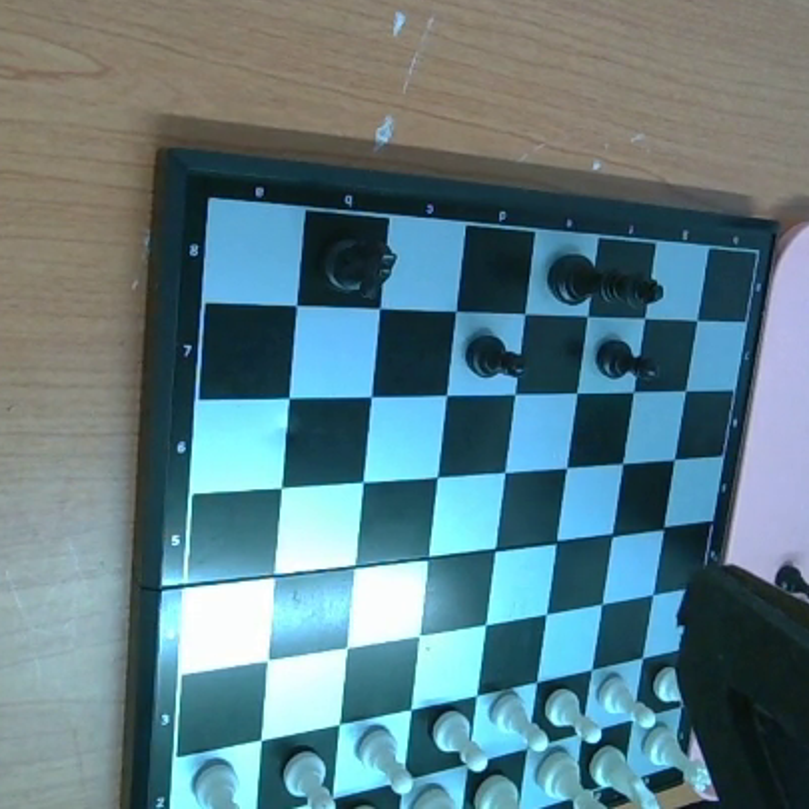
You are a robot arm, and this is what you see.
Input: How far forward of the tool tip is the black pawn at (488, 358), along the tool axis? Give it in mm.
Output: Around 186 millimeters
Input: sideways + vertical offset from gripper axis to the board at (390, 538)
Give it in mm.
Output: Right by 27 millimeters and down by 120 millimeters
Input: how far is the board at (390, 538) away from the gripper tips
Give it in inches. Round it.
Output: Around 8 inches
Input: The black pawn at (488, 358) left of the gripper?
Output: No
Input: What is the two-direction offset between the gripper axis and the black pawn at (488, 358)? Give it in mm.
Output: Right by 62 millimeters and down by 58 millimeters
